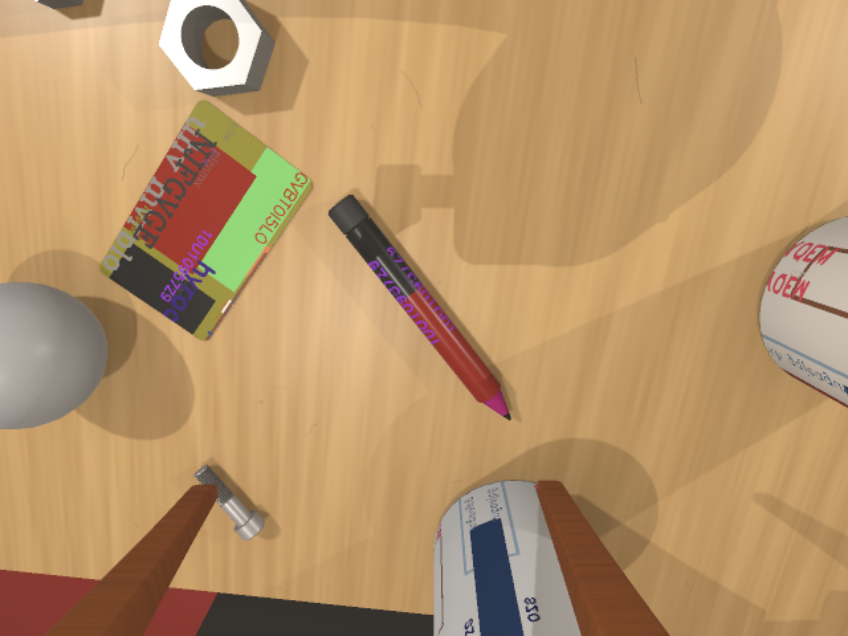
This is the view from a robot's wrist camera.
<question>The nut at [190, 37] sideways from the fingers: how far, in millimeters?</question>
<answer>That's 75 mm to the left.</answer>
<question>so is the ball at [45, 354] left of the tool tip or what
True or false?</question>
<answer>true</answer>
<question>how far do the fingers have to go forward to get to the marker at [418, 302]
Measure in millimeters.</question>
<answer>111 mm more.</answer>
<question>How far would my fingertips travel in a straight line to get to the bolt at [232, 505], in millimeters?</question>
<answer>164 mm from the fingertips.</answer>
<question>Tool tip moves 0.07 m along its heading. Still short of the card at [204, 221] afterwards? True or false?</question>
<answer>true</answer>
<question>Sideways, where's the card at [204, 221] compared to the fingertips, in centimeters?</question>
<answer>Probably 8.0 cm to the left.</answer>
